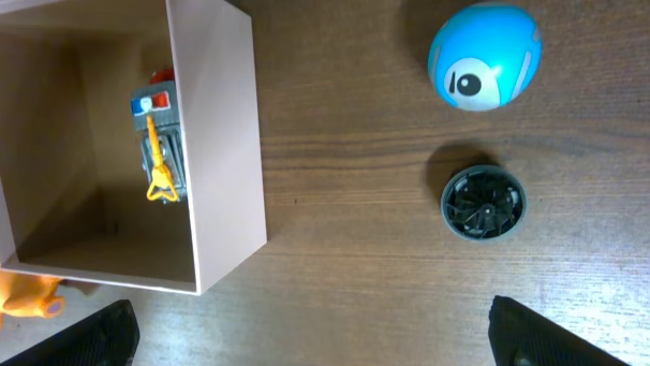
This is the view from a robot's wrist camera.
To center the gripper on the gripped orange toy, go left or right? left
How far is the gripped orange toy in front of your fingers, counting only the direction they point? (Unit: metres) 0.197
